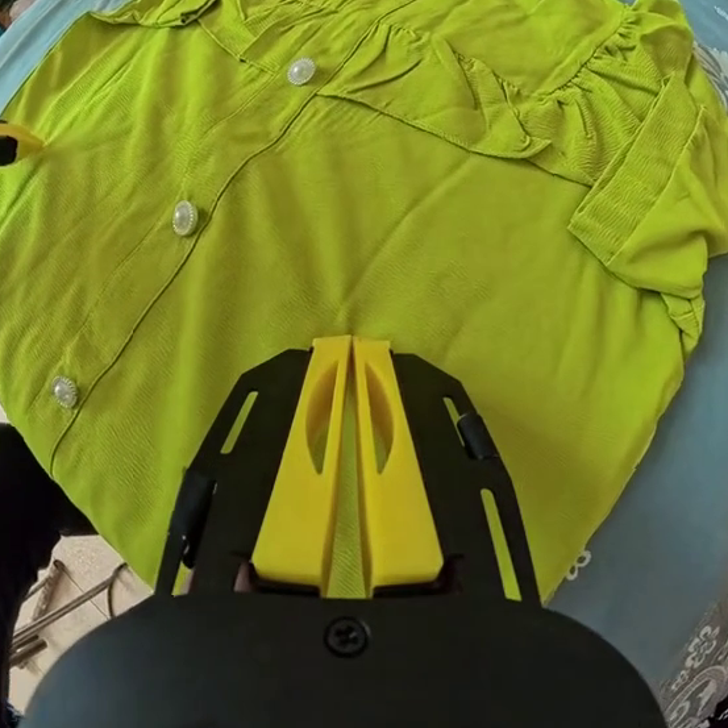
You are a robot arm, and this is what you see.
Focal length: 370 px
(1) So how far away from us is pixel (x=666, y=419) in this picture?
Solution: 16 centimeters
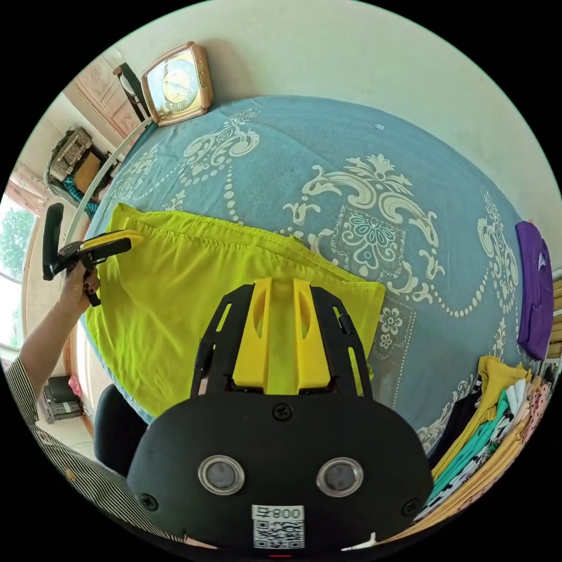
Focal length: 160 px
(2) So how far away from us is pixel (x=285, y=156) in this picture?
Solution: 23 centimeters
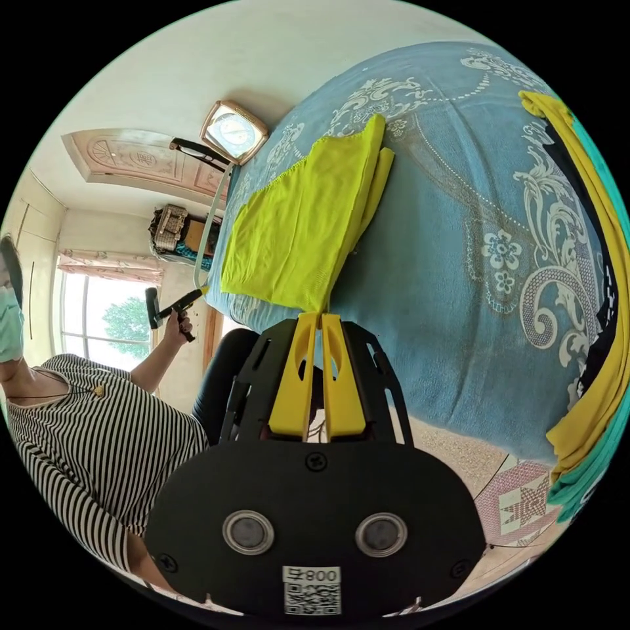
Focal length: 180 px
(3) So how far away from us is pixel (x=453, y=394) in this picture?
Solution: 11 centimeters
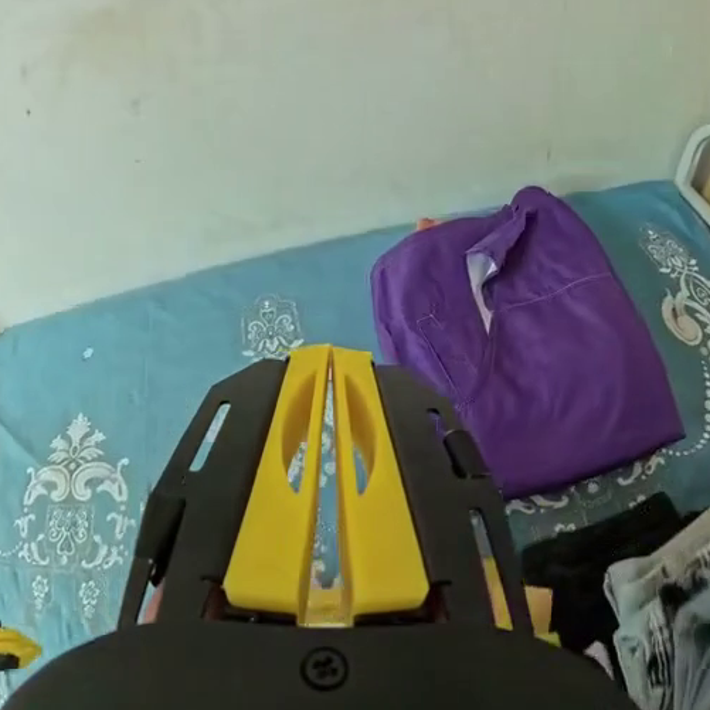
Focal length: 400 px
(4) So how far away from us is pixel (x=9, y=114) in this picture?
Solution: 36 centimeters
